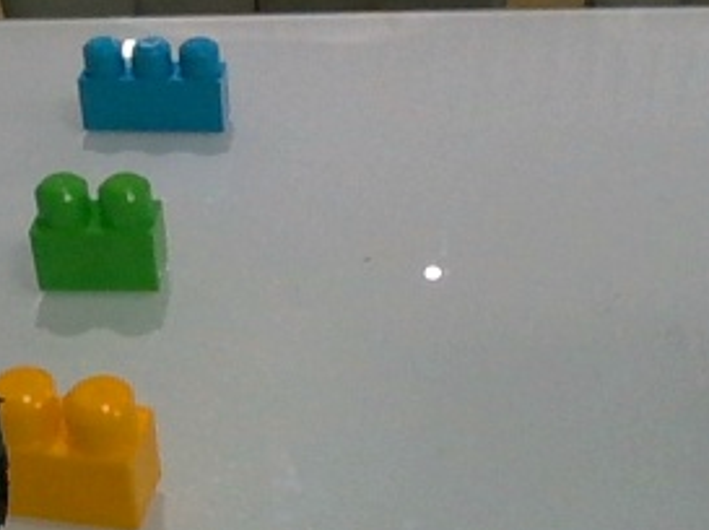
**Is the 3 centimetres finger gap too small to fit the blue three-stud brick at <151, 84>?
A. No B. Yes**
B

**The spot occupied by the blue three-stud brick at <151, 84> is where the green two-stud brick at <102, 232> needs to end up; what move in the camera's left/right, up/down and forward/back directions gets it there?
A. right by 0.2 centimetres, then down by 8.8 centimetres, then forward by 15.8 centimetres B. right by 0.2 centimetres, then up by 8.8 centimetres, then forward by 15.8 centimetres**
B

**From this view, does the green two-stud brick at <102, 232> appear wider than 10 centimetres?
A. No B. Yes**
A

